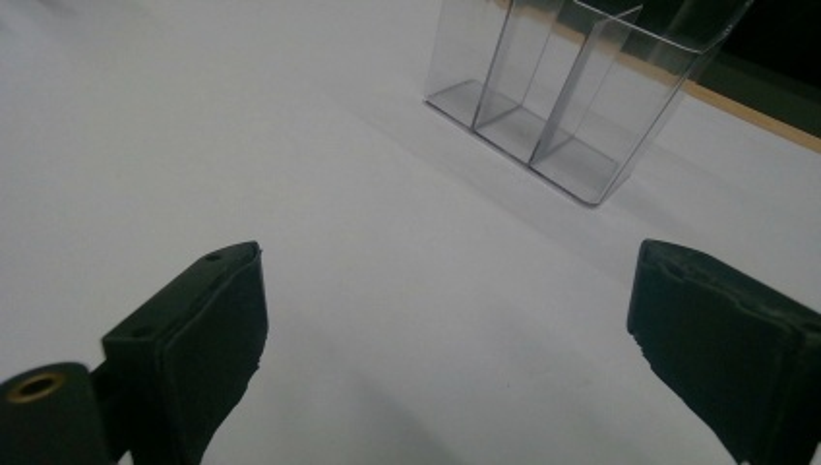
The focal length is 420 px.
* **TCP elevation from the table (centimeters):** 5
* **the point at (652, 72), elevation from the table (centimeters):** 7
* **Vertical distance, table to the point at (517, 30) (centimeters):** 7
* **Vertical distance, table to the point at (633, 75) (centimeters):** 7
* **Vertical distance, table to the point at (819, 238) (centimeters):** 0
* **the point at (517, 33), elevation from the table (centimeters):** 6
